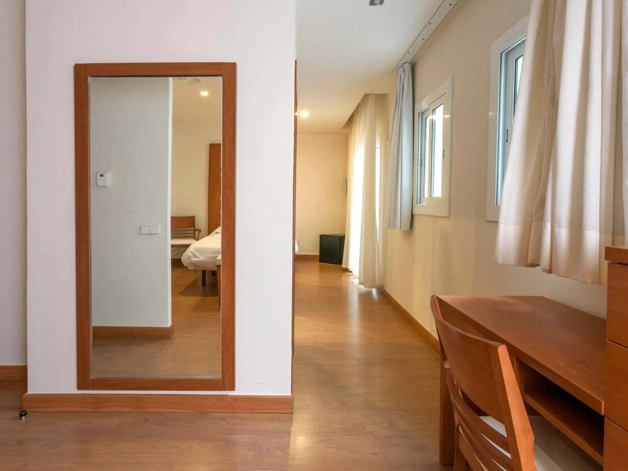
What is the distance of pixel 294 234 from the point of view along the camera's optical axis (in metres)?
2.50

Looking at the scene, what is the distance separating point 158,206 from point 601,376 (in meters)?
2.06

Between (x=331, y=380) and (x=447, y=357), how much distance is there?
6.22ft

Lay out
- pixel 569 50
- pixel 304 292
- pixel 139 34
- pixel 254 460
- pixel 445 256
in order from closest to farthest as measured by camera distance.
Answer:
pixel 569 50 < pixel 254 460 < pixel 139 34 < pixel 445 256 < pixel 304 292

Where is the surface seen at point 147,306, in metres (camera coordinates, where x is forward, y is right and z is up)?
(2.50, -0.87, -0.37)

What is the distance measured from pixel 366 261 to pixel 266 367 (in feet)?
12.4

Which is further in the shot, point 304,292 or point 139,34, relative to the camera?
point 304,292

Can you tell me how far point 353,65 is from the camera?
449 cm

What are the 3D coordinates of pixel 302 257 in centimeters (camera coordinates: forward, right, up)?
(927, -22, -43)

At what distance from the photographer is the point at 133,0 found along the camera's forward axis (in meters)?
2.34

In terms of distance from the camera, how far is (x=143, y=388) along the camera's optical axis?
2413mm

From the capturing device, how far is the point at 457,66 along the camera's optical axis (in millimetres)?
3224

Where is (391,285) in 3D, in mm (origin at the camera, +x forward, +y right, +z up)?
(5292, 876, -566)

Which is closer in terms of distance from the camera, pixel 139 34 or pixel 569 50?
pixel 569 50

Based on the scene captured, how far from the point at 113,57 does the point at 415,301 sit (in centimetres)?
301

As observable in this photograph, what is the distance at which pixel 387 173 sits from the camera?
5.48 meters

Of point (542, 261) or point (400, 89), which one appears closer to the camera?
point (542, 261)

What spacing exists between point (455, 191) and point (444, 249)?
443 mm

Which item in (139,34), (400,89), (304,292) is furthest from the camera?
(304,292)

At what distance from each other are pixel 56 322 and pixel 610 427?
7.89 feet

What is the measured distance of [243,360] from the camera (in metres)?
2.41

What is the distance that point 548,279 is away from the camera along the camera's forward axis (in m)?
2.01

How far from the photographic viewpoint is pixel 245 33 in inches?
91.5
